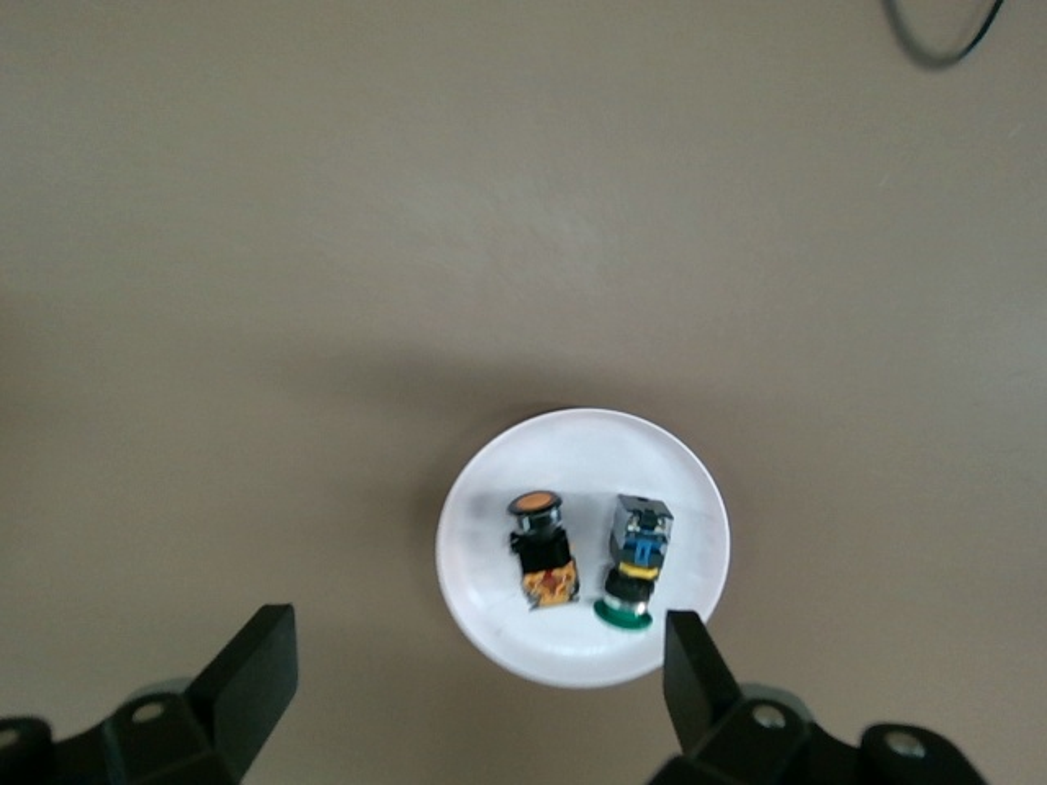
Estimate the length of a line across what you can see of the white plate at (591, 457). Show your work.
Real size ≈ 18.7 cm
Edges: (480, 648), (684, 445)
Apparent size = sqrt((684 - 480)^2 + (648 - 445)^2) = 288 px
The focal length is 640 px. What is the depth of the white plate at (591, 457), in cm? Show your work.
Distance = focal length * real size / apparent size = 640 * 18.7 / 288 = 41.6 cm
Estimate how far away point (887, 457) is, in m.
0.41
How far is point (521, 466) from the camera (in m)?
0.41
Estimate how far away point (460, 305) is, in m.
0.40
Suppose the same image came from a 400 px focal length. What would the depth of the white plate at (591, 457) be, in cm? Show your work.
Distance = focal length * real size / apparent size = 400 * 18.7 / 288 = 26.0 cm
